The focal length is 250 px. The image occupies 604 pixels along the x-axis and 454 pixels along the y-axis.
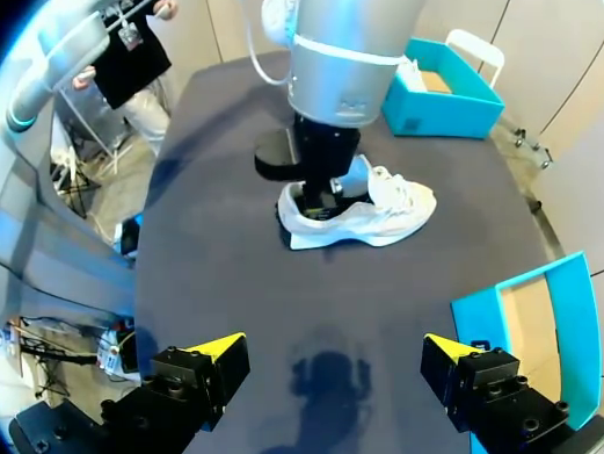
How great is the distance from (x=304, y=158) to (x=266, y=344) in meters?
0.302

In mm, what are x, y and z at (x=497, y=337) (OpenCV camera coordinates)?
(267, 149, 230)

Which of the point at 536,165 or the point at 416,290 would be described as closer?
the point at 416,290

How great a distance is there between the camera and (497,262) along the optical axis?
0.387 meters

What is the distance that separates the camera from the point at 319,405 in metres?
0.324

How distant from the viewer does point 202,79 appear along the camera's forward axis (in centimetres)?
77.5

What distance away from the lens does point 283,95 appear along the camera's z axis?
65.0cm

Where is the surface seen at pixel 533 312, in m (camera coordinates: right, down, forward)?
(0.495, 0.176, 0.322)

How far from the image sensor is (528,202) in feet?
4.078

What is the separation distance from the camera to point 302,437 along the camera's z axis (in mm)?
300

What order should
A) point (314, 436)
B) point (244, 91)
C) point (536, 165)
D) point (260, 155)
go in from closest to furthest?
point (260, 155), point (314, 436), point (244, 91), point (536, 165)

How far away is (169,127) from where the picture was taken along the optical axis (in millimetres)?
660

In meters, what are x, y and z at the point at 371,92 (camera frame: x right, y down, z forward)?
(0.056, -0.119, 0.184)

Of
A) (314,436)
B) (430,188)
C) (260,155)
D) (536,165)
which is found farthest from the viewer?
(536,165)

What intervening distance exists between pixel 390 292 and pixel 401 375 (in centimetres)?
15.1

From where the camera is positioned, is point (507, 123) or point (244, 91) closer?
point (244, 91)

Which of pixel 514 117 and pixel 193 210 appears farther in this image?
pixel 514 117

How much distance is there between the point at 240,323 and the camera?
1.302 feet

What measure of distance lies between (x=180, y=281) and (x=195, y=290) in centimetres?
4.3

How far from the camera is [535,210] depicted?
1180 mm

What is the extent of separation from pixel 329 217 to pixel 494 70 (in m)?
2.118

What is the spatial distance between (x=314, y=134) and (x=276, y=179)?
71mm

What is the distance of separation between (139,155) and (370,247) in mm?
2224
